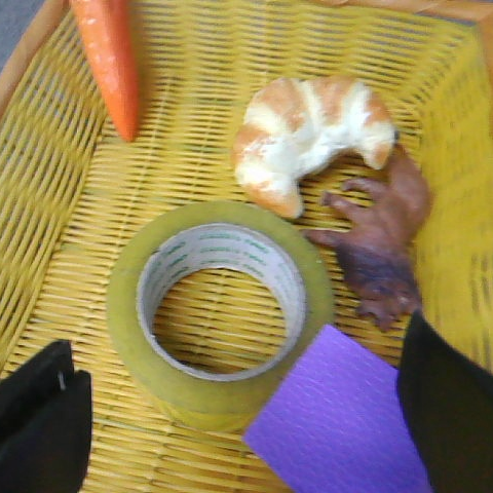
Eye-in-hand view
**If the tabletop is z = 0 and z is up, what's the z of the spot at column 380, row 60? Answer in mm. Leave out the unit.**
41

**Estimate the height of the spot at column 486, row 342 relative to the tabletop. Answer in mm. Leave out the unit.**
52

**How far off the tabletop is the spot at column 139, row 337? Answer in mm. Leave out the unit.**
52

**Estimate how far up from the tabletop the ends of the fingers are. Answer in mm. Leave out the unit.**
163

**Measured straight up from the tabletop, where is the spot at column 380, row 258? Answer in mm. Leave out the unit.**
35

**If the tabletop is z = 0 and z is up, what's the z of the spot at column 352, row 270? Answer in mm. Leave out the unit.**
28

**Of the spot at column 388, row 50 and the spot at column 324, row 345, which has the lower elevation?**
spot at column 388, row 50

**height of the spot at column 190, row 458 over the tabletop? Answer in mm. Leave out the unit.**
0

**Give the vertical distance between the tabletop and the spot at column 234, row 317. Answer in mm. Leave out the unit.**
0

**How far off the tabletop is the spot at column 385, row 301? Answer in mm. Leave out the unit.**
24

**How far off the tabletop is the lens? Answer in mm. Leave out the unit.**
279

